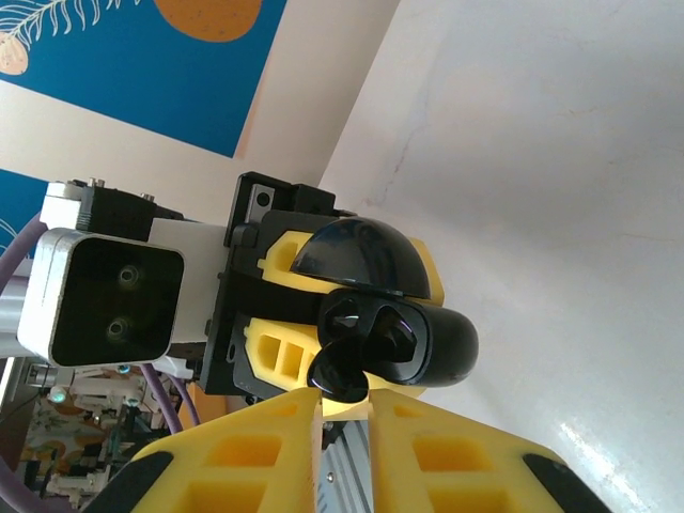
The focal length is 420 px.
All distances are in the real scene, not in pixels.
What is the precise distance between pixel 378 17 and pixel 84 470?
4.059 meters

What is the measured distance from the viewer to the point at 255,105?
634 millimetres

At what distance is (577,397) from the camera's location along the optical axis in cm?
22.6

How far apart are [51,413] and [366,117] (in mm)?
3951

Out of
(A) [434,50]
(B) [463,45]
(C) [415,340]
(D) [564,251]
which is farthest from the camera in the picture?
(A) [434,50]

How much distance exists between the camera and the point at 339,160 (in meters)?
0.607

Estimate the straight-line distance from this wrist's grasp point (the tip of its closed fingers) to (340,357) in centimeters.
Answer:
2.1

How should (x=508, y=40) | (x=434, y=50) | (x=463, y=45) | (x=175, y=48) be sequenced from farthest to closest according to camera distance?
(x=175, y=48), (x=434, y=50), (x=463, y=45), (x=508, y=40)

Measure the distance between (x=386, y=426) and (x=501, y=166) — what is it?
0.947ft

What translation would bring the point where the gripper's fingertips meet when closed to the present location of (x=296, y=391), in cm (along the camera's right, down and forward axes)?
(-1.0, -0.6, -0.8)

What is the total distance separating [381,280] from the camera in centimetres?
10.7

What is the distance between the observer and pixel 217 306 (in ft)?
0.568

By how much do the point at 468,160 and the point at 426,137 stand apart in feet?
0.254

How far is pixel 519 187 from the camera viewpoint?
0.296m

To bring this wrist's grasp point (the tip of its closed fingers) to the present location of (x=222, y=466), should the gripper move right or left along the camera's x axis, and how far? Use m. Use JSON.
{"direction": "left", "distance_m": 0.020}

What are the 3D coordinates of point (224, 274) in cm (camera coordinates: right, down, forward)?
(-4.8, 0.8, 17.5)

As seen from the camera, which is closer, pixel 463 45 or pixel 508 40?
pixel 508 40

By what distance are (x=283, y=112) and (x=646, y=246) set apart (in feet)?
1.788

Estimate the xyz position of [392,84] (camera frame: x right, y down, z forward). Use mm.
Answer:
(67, -209, 513)

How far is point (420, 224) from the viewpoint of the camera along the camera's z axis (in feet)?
1.290

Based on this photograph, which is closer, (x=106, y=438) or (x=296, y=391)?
(x=296, y=391)

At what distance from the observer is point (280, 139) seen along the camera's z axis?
0.670 meters

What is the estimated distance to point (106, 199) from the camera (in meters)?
0.138

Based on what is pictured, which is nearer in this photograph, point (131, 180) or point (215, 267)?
point (215, 267)

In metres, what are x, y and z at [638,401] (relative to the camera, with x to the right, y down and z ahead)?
(0.145, 0.071, 0.200)

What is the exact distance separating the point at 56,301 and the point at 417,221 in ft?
1.057

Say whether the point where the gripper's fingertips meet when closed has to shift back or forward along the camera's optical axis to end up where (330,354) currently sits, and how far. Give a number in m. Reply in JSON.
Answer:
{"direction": "forward", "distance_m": 0.019}
